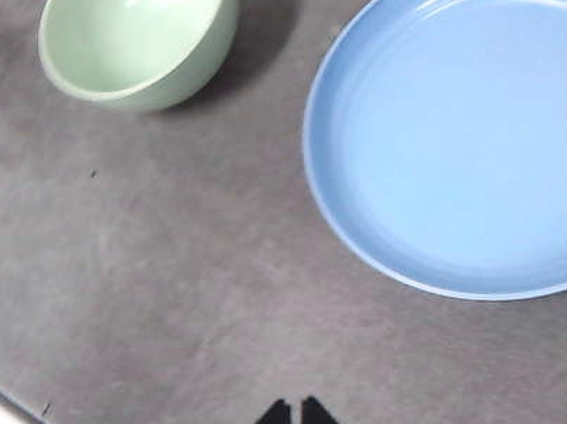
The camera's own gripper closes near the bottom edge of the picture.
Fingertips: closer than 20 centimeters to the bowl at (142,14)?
Nope.
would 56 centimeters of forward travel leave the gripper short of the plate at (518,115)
Nope.
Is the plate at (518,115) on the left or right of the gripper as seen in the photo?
right
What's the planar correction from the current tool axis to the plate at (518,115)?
Right: 12.0 centimeters, up: 2.4 centimeters.
